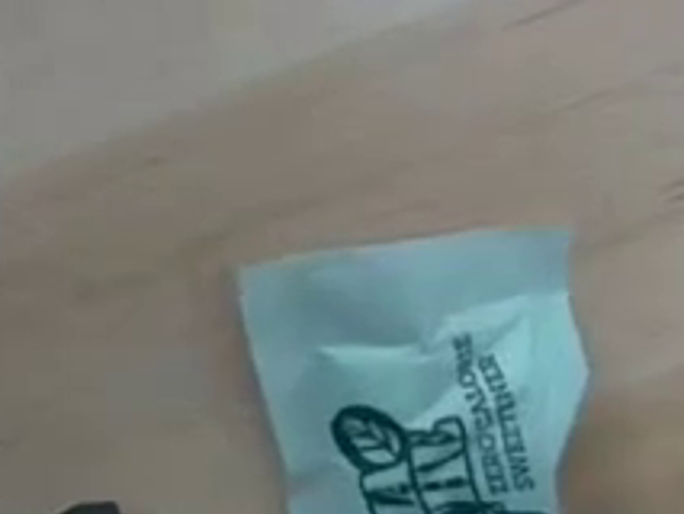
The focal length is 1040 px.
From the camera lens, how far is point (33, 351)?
0.100 metres

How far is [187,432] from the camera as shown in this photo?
10.4 centimetres

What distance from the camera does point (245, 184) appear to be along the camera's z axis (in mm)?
99

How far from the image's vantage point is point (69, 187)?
96 mm

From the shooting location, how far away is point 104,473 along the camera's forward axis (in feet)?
0.341

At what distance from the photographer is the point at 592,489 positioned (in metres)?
0.114

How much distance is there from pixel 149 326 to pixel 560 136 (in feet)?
0.144

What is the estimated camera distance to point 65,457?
0.103 meters

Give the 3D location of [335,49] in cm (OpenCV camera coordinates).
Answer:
(-0.1, -1.9, 9.7)

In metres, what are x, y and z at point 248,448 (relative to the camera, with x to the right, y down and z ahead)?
(-0.010, 0.020, 0.106)

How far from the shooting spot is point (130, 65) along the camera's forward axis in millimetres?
94

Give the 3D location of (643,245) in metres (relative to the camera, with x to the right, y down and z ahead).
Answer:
(0.031, -0.001, 0.107)

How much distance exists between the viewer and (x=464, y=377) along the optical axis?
0.105 metres

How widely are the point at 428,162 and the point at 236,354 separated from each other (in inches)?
1.05
